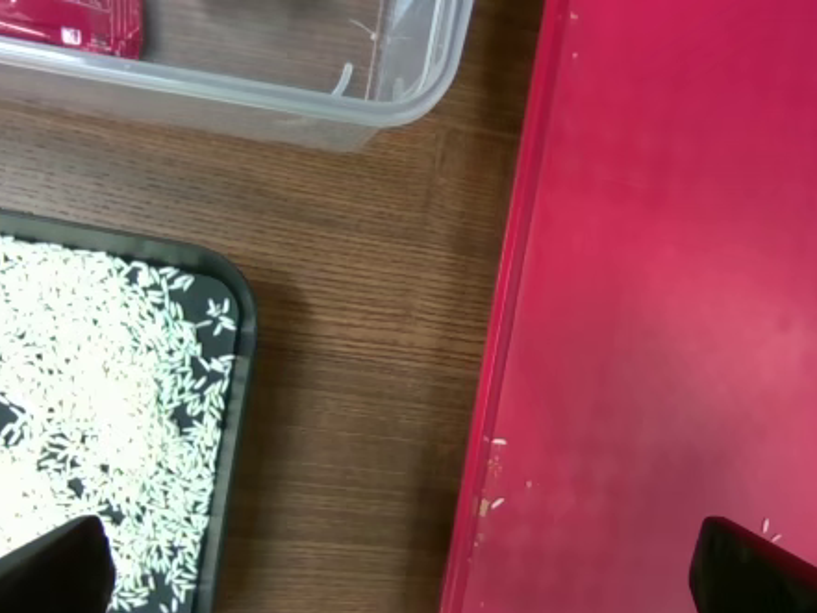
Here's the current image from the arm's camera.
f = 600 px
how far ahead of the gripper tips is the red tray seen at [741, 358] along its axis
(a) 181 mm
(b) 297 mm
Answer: (a) 181 mm
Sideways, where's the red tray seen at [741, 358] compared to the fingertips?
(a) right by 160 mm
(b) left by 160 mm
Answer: (a) right by 160 mm
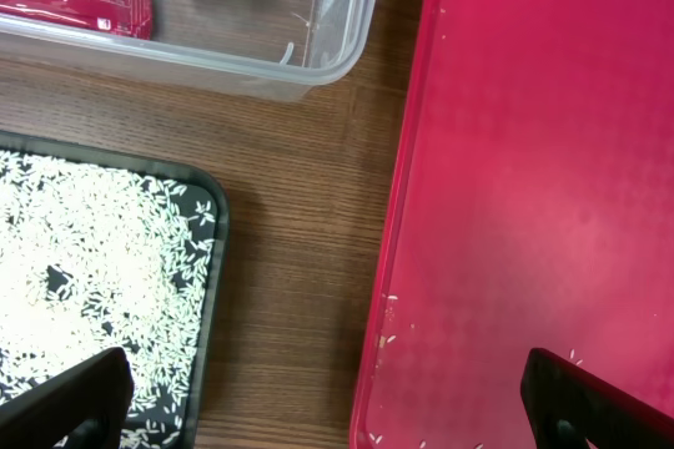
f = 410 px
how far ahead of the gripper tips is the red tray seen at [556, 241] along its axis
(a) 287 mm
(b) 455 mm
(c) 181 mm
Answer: (c) 181 mm
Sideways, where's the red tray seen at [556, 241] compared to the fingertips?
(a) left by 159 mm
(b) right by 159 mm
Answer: (b) right by 159 mm
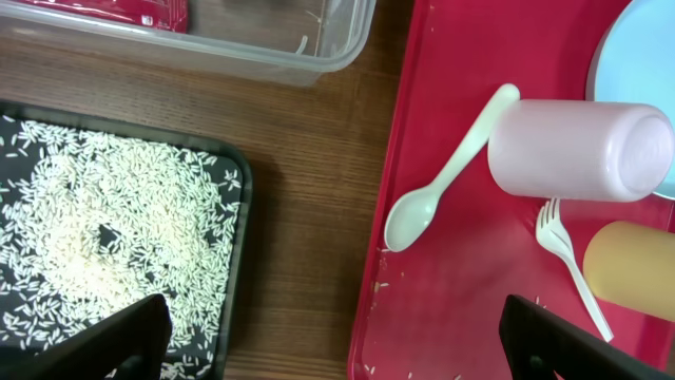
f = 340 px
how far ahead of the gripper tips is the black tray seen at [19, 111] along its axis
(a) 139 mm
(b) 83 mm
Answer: (a) 139 mm
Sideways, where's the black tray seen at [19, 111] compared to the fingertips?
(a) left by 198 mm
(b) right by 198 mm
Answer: (a) left by 198 mm
